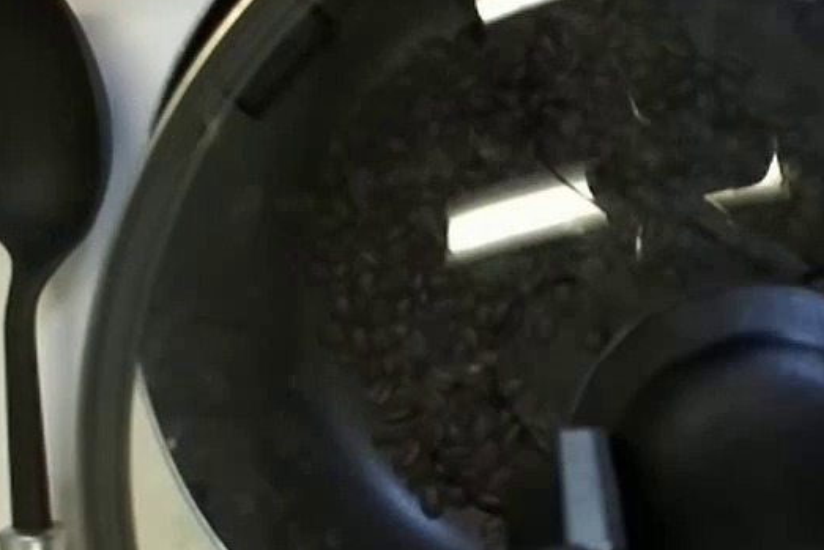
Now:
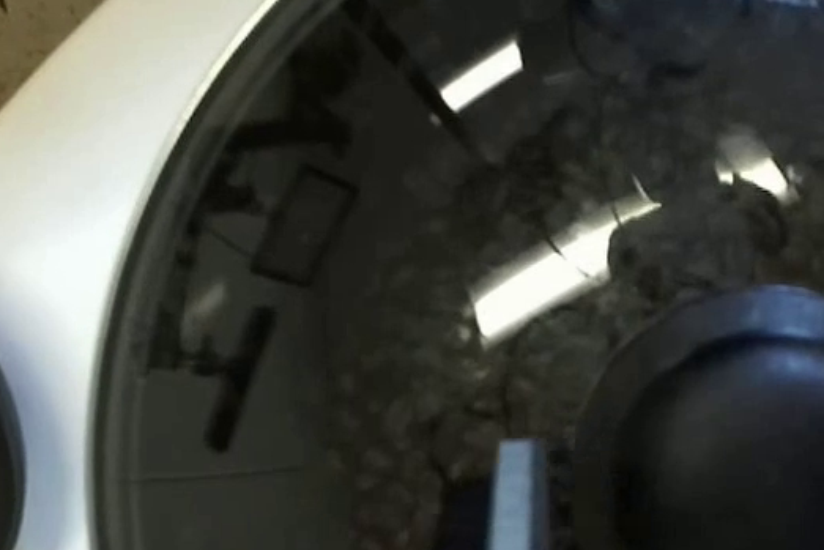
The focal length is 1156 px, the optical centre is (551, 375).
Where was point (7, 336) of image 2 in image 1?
[117, 79]
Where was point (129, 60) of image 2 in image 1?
out of view
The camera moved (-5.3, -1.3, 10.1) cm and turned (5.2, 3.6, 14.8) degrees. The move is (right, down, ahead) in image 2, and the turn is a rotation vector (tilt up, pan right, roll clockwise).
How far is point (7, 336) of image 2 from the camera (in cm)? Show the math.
In image 1: (117, 79)
Lens distortion: small
Corrected for the turn = (117, 79) rotated by (-5.2, -3.6, -14.8) degrees = (-9, 311)
Shift in y = 311 - 336 = -25 px
Pixels from centre = 311 - 375 = -64 px
Depth = (focal length × move down - pixels from centre × move ahead) / shift = (1156 × (-1.3) - (-64) × 10.1) / (-25) = (-1502.8 - (-646.4)) / (-25) = -856.4 / (-25) = 34.3 cm
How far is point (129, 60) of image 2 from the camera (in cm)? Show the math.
In image 1: out of view, so can't triangulate
Estimated depth ≈ 34.6 cm
